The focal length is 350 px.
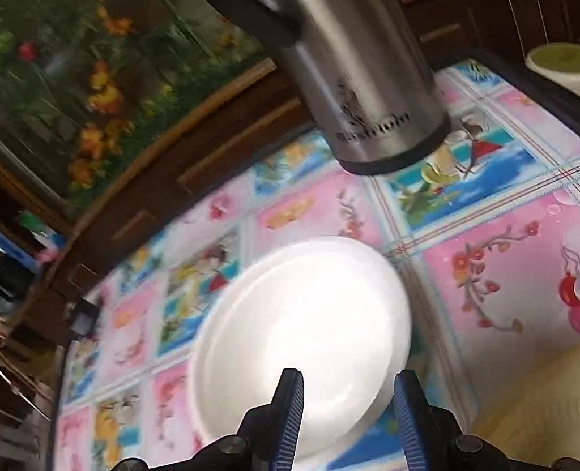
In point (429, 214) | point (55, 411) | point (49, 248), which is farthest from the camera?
point (49, 248)

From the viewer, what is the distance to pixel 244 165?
496 mm

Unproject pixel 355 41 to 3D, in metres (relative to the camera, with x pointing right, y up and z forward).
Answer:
(0.044, 0.153, 0.238)

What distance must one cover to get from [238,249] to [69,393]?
0.401m

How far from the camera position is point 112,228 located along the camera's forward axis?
131.0cm

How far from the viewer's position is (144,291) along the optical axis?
1.505 feet

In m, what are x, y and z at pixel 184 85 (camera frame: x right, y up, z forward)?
(-0.375, 0.522, 1.089)

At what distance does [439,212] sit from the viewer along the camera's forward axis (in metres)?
0.250

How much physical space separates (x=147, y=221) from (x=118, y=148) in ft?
1.033

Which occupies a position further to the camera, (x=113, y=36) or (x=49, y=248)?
(x=49, y=248)

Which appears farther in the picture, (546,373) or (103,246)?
(103,246)

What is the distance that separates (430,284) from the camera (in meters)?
0.217

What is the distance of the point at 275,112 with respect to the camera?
1.074 m

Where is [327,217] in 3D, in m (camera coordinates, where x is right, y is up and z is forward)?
(0.034, 0.017, 0.321)

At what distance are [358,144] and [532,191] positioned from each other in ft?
0.507

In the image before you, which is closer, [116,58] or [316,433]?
[316,433]

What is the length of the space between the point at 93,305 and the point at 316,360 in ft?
1.552

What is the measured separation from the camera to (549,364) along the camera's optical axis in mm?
103

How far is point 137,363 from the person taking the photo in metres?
0.364

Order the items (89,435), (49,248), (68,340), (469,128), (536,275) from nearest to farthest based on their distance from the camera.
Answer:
(536,275) → (469,128) → (89,435) → (68,340) → (49,248)

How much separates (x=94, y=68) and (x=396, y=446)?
1.298m

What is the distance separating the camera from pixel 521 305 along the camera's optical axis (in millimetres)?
169

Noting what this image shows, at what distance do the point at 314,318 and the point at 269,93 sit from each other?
956mm
